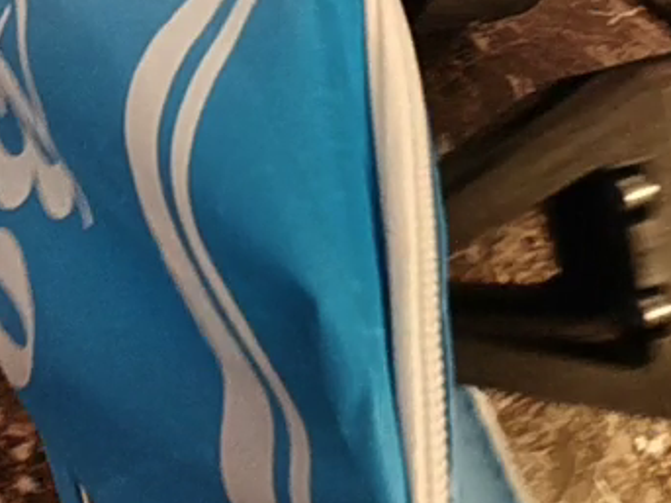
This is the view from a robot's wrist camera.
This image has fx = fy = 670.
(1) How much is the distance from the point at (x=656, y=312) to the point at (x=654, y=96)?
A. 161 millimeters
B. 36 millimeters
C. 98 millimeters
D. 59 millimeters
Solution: B. 36 millimeters
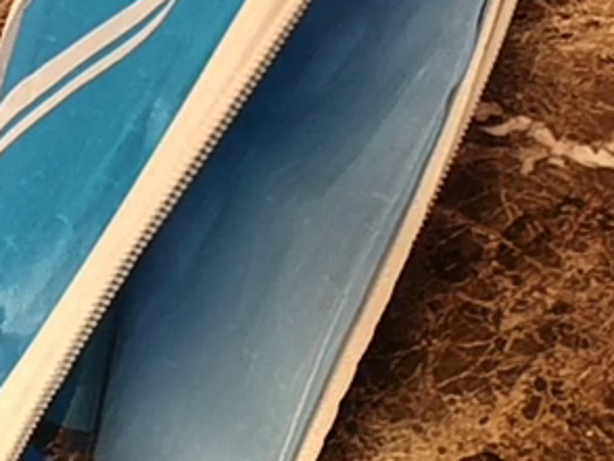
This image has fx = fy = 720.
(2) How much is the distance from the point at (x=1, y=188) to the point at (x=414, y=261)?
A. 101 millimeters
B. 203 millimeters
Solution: A. 101 millimeters
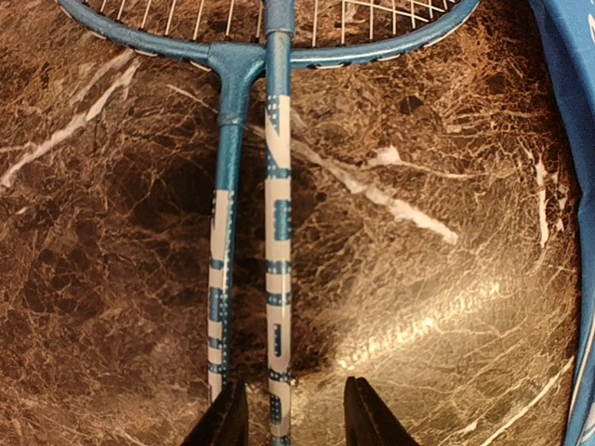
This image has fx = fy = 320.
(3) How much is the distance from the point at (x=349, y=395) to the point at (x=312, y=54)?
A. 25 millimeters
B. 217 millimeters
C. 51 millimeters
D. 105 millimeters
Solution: D. 105 millimeters
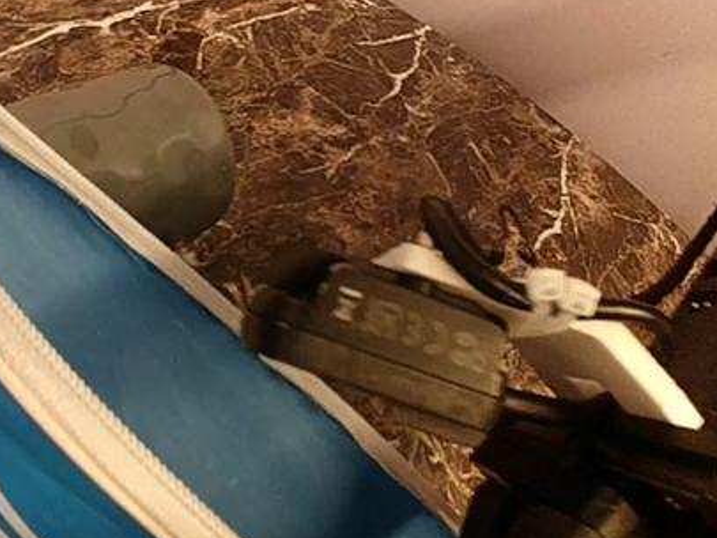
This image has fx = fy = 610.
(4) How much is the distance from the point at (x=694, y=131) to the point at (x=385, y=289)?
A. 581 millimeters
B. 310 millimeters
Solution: A. 581 millimeters
